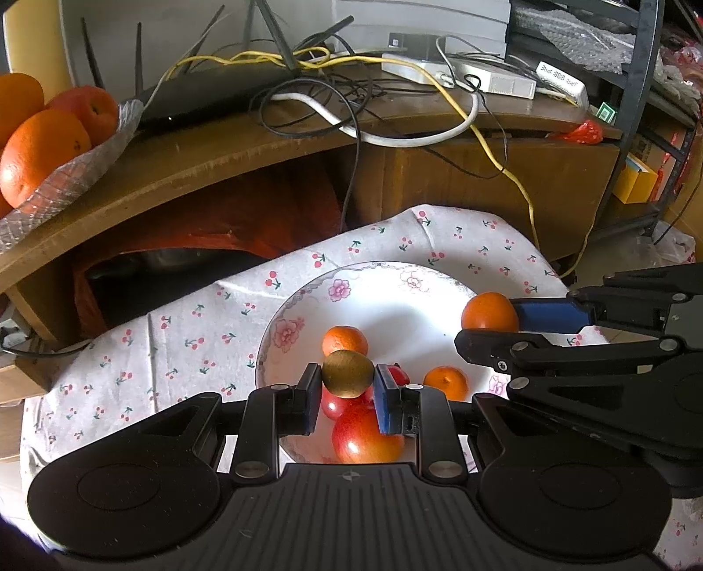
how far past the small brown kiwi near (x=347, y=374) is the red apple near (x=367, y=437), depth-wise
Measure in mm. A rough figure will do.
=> 28 mm behind.
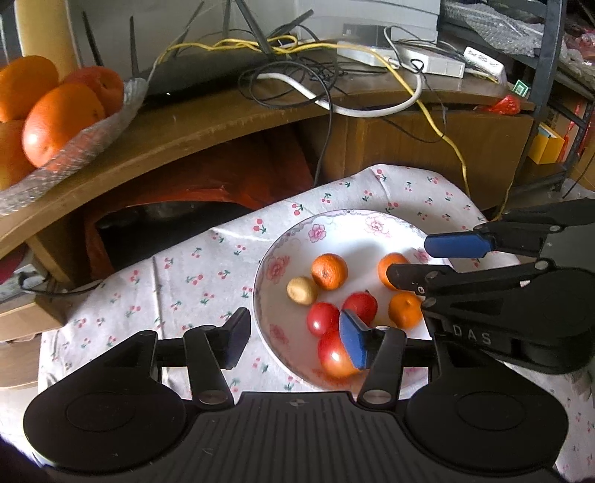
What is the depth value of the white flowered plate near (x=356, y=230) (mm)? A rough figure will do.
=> 282 mm.
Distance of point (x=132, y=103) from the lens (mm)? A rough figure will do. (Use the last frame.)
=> Maybe 198 mm.
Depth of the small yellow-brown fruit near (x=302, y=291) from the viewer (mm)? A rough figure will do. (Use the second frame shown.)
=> About 234 mm.
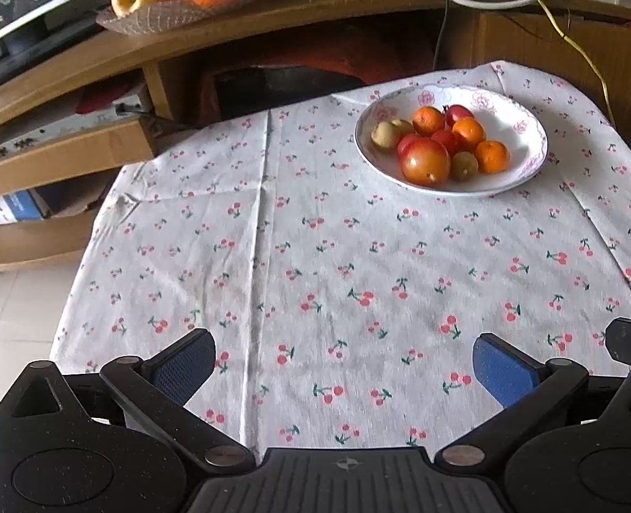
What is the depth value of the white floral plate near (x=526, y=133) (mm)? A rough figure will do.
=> Approximately 344 mm.
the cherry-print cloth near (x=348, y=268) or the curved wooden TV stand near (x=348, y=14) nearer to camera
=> Going with the cherry-print cloth.
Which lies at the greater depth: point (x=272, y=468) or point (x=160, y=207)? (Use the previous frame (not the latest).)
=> The more distant is point (x=160, y=207).
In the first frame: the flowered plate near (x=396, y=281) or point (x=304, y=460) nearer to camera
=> Point (x=304, y=460).
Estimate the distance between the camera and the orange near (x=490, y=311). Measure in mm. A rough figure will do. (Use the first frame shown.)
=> 160 mm, roughly.
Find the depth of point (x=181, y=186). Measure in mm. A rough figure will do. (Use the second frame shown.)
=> 311 mm, roughly.
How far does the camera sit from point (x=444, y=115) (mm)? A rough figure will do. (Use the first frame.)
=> Looks like 272 mm.
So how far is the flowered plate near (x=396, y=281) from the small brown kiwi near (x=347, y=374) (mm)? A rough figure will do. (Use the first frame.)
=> Straight line: 143 mm.
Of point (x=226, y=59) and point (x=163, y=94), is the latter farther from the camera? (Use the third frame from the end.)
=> No.
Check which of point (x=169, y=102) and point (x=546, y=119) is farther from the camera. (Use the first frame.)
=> Point (x=546, y=119), it's more distant.
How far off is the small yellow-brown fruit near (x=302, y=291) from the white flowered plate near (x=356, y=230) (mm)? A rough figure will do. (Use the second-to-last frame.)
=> 93 mm
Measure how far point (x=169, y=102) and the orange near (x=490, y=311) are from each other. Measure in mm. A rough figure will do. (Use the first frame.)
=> That's roughly 360 mm.
